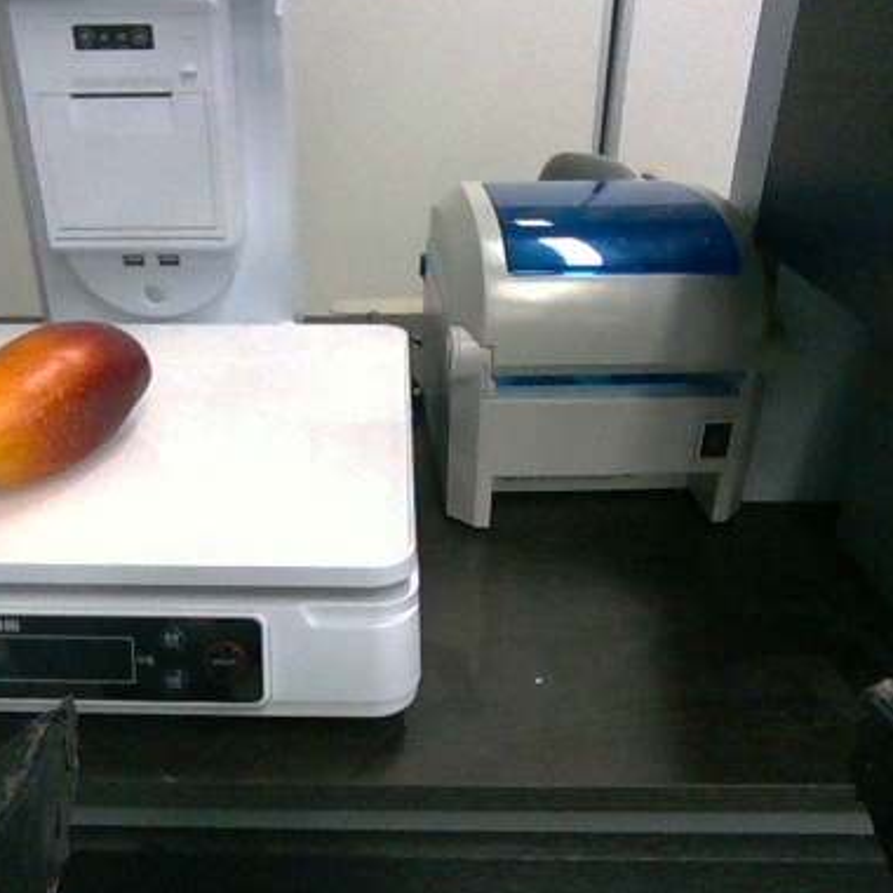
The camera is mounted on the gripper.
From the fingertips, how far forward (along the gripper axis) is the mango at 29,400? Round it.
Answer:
About 29 centimetres.
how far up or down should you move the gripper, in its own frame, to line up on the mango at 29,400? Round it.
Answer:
Down 8 centimetres.
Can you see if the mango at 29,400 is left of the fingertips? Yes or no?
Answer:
Yes
